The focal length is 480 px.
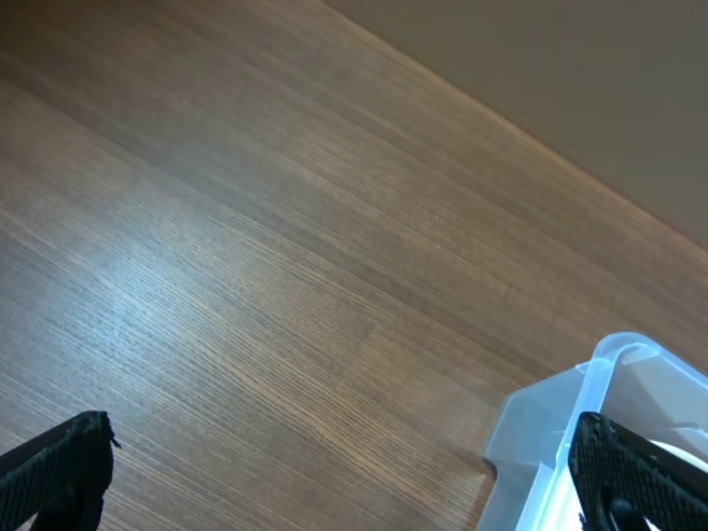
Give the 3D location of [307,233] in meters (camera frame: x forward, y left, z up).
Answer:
(0.416, 0.040, 0.027)

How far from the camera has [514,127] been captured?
1.672ft

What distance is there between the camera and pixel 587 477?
0.090m

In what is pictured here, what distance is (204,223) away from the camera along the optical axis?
399mm

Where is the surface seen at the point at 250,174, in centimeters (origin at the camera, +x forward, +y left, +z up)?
(42.4, 9.2, 8.0)

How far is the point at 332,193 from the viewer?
1.428 ft

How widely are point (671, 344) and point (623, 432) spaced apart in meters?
0.456

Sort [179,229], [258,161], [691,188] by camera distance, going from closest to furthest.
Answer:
[179,229] → [258,161] → [691,188]

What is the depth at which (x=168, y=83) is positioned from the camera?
439 millimetres

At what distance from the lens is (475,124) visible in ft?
1.641

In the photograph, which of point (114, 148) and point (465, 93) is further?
point (465, 93)

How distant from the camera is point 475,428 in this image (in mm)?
387

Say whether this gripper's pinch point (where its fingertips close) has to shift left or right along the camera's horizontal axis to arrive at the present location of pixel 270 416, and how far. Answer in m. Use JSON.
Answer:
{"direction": "left", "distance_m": 0.060}

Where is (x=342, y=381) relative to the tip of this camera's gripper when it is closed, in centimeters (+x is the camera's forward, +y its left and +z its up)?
(28.2, 0.6, -5.7)

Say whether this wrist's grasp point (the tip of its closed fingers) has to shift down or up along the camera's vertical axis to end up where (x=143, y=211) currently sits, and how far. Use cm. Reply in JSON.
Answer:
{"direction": "up", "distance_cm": 7.8}

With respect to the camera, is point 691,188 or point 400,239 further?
point 691,188

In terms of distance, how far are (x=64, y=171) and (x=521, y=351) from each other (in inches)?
16.35

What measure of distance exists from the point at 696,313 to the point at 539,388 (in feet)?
0.773

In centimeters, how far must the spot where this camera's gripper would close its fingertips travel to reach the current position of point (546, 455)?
23.7

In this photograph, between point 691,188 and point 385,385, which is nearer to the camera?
point 385,385

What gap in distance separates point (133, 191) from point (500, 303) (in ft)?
1.089

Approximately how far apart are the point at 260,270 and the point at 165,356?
98 mm

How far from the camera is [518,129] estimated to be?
50.9cm

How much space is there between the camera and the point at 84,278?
0.362 m

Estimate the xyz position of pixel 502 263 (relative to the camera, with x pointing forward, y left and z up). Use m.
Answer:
(0.448, -0.138, 0.002)

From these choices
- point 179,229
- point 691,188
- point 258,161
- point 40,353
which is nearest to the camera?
point 40,353

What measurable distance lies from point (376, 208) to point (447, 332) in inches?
5.01
